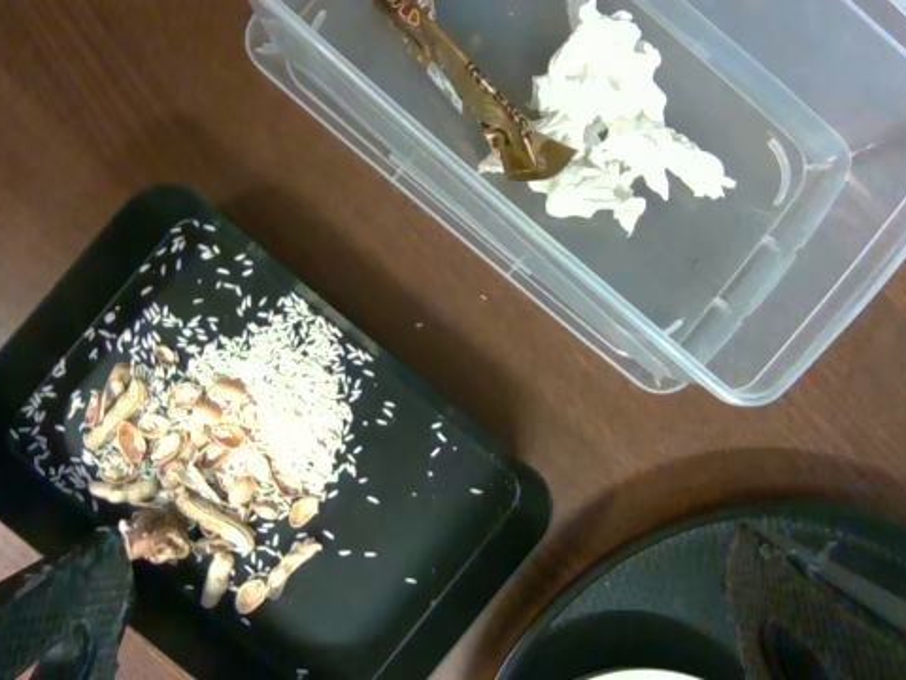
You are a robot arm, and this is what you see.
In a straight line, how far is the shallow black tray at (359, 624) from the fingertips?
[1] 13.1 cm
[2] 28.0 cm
[2]
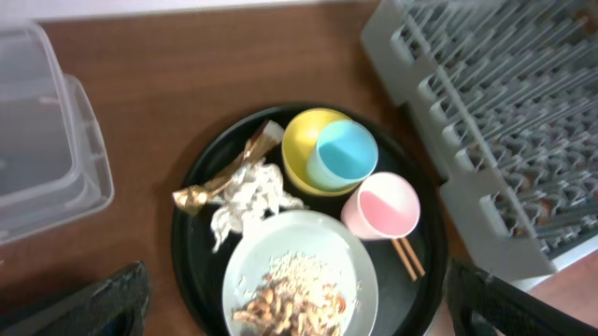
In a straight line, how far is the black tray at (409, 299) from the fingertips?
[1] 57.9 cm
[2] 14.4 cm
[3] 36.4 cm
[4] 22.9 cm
[3]
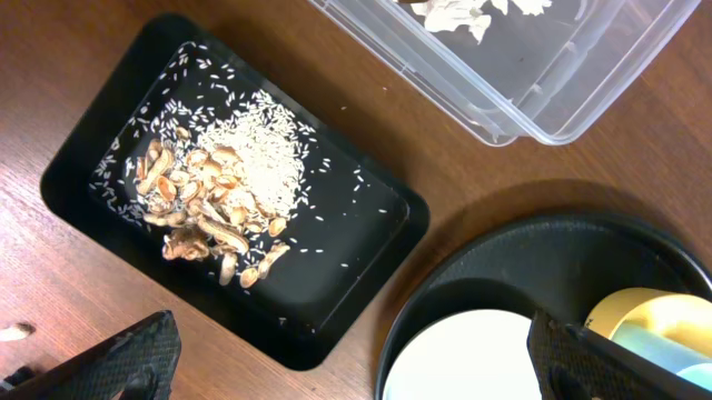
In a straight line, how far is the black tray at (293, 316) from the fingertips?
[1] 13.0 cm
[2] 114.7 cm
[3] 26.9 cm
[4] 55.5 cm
[3]
